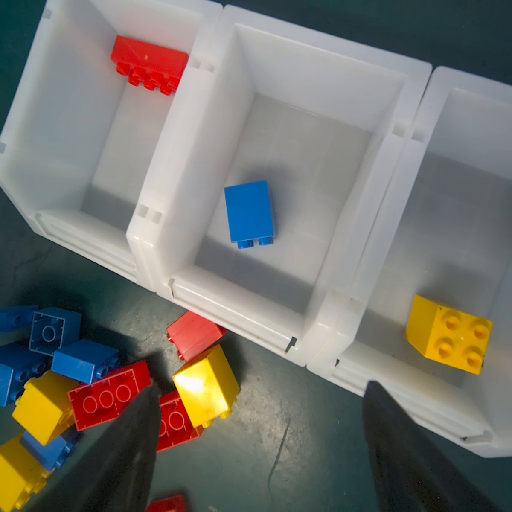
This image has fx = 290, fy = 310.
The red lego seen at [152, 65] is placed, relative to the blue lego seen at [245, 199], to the left in this shot.
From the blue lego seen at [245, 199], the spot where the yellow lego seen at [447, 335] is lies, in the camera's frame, 13 cm to the right, 8 cm down and 3 cm back.
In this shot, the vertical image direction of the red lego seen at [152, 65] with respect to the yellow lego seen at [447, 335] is up.
